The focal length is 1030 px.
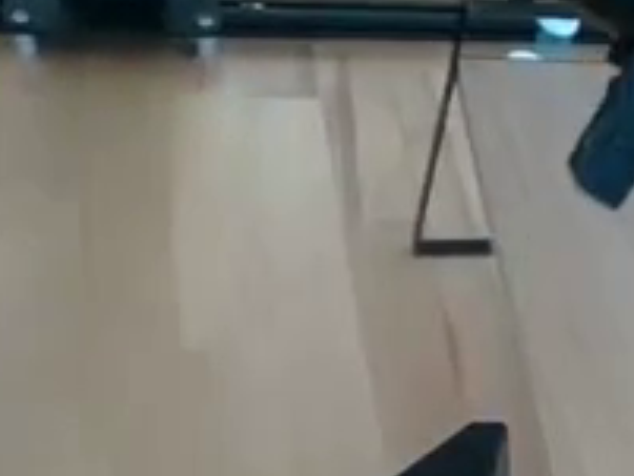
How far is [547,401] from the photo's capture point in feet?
1.247

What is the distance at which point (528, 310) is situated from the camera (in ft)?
1.341

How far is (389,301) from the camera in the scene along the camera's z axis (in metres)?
0.594

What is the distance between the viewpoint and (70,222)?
622 millimetres

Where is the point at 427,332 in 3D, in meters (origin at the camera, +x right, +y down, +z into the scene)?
(0.064, 0.054, 0.581)

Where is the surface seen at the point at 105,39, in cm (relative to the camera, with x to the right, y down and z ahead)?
(-13.1, -12.8, 72.7)

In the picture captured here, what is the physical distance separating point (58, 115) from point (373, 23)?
216 mm

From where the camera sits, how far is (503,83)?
49.7 cm

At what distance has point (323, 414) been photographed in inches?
21.38

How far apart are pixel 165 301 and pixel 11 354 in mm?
80

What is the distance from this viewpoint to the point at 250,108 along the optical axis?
69.2 cm

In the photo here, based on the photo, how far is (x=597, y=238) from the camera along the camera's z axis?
436 mm

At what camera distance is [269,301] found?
1.940ft

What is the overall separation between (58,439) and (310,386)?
0.403 ft

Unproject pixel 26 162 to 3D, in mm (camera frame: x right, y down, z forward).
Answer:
(-160, -42, 649)

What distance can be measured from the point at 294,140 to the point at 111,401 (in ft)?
0.702
